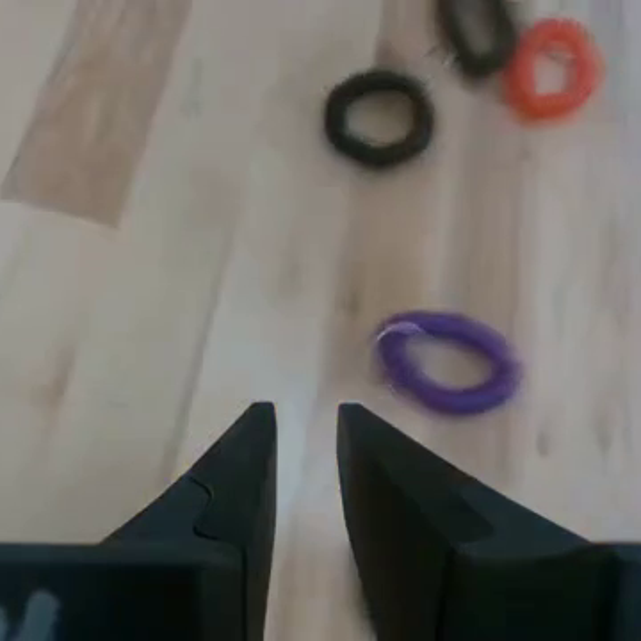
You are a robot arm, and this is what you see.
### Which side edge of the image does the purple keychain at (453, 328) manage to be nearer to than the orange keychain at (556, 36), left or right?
Left

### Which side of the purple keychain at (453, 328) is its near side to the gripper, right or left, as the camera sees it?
Left

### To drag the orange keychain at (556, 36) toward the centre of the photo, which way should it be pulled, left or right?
Left

